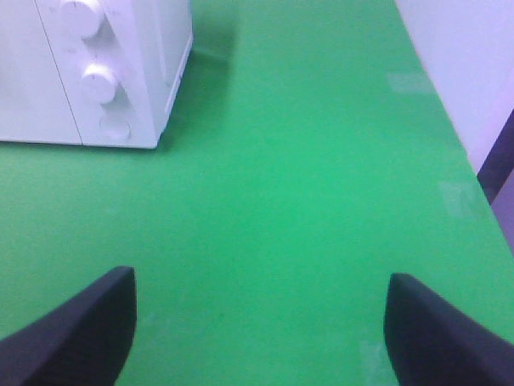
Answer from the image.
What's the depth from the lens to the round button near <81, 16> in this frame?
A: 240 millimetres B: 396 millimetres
B: 396 millimetres
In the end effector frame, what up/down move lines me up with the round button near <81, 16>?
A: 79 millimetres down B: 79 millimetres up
B: 79 millimetres up
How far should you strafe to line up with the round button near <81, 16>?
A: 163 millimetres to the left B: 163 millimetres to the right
A: 163 millimetres to the left
